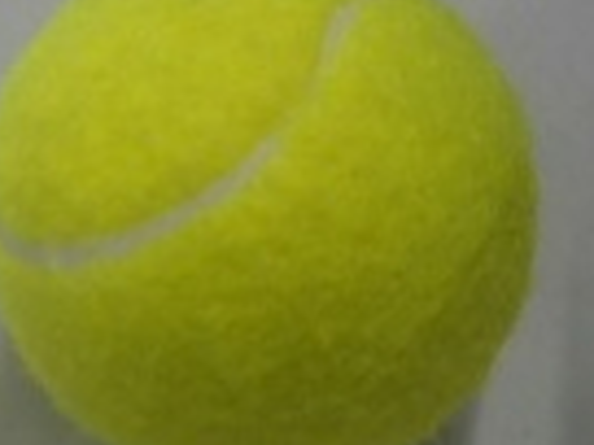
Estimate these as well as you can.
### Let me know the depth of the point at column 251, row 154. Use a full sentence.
Relative to the camera, the point at column 251, row 154 sits at a depth of 3.4 in.

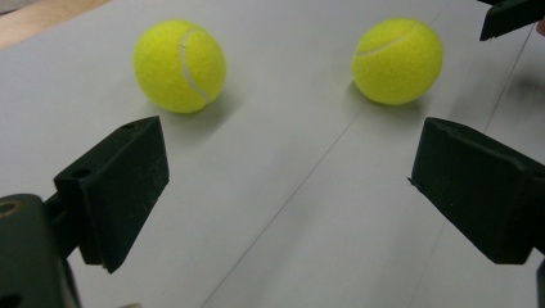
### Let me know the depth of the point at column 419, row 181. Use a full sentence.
Relative to the camera, the point at column 419, row 181 sits at a depth of 3.7 in.

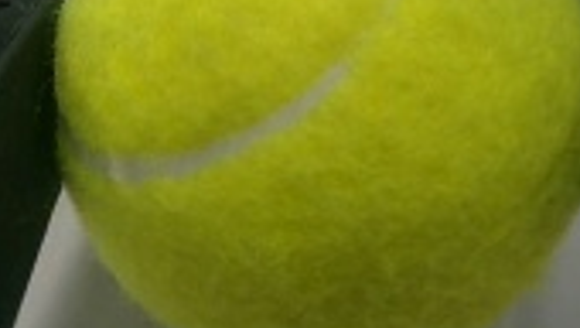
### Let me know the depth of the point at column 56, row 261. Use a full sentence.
Relative to the camera, the point at column 56, row 261 sits at a depth of 4.9 in.

